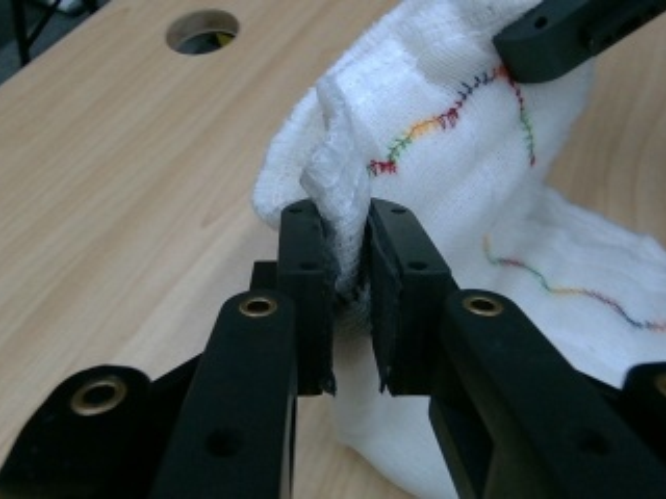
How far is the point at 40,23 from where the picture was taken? Approx. 1.074 m.
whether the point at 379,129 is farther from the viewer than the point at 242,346 Yes.
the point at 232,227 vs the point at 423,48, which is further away The point at 232,227.
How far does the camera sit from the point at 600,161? Approx. 0.231 m.
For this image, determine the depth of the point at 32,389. Approx. 0.175 m.
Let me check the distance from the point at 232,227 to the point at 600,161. Approx. 0.186 m.
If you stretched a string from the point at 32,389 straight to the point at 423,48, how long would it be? Approx. 0.191 m.
